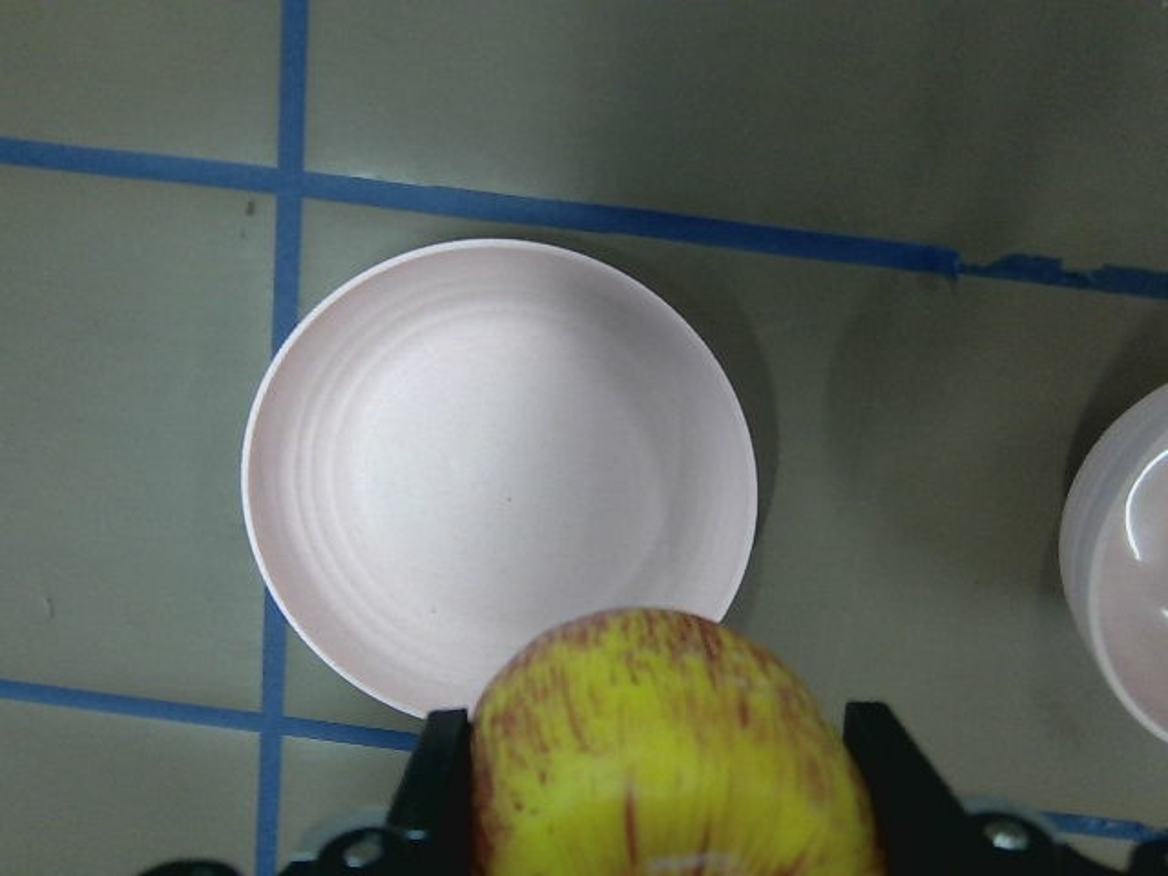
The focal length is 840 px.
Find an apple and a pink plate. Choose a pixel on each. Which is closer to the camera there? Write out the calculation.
Apple: at (646, 743), depth ~ 11.8 cm
Pink plate: at (497, 446), depth ~ 34.4 cm
Depths: 11.8 < 34.4
Answer: apple
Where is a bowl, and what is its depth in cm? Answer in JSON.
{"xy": [1121, 460], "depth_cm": 29.3}
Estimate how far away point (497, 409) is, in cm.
34.0
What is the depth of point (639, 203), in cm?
32.1
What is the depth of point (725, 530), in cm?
33.2
